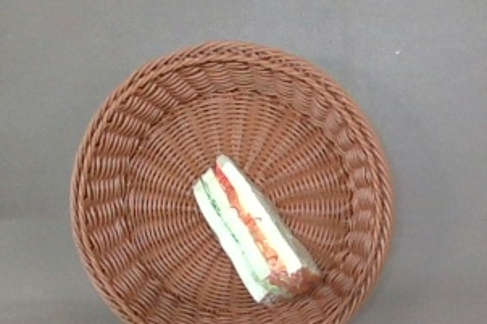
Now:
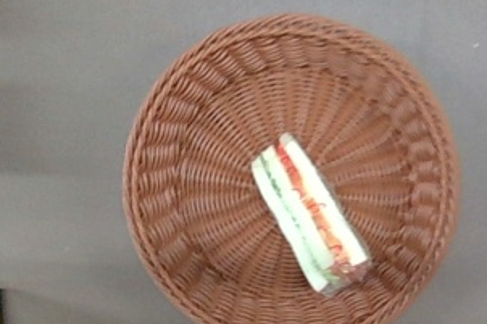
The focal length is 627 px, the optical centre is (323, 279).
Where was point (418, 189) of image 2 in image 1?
[356, 195]
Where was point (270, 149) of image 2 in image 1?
[209, 171]
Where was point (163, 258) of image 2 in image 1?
[118, 287]
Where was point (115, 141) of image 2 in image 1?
[64, 179]
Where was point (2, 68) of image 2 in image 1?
out of view
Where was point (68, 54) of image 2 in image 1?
[12, 102]
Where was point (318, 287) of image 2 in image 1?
[258, 297]
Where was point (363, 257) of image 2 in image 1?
[299, 264]
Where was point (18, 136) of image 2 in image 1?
out of view
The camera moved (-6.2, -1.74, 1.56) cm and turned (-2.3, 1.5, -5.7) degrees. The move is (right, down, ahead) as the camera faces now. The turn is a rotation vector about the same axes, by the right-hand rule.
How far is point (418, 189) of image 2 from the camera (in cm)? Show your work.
Same point in image 1: (356, 195)
Lens distortion: small
Without the rotation = (356, 195) rotated by (2.3, -1.5, 5.7) degrees = (349, 172)
Disparity in x = 349 - 418 = -69 px
Pixels from centre = 349 - 323 = 26 px
Depth = (focal length · move right - pixels from centre · move ahead) / disparity = (627 · (-6.2) - 26 · 1.56) / (-69) = (-3887.4 - 40.56) / (-69) = -3927.96 / (-69) = 56.9 cm
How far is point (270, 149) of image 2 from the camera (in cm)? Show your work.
Same point in image 1: (209, 171)
Lens distortion: small
Without the rotation = (209, 171) rotated by (2.3, -1.5, 5.7) degrees = (204, 133)
Disparity in x = 204 - 270 = -66 px
Pixels from centre = 204 - 323 = -119 px
Depth = (focal length · move right - pixels from centre · move ahead) / disparity = (627 · (-6.2) - (-119) · 1.56) / (-66) = (-3887.4 - (-185.64)) / (-66) = -3701.76 / (-66) = 56.1 cm
